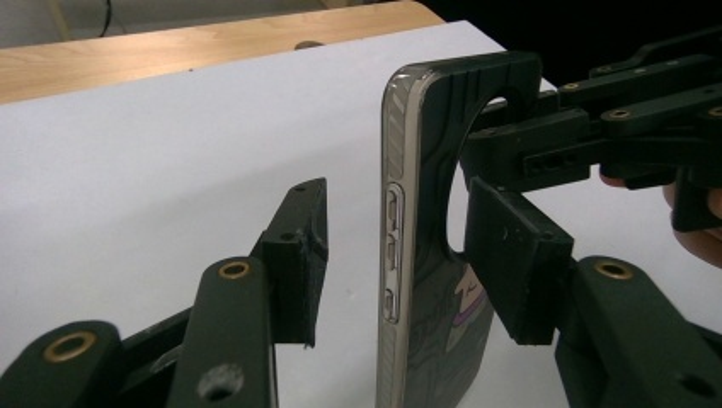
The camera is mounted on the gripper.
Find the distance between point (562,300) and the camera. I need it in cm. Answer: about 7.9 cm
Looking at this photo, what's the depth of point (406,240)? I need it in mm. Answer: about 94 mm
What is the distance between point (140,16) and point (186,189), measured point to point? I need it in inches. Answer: about 66.1 in
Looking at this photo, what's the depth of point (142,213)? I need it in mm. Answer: about 238 mm
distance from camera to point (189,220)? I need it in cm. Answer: about 24.3 cm
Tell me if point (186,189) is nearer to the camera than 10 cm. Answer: no
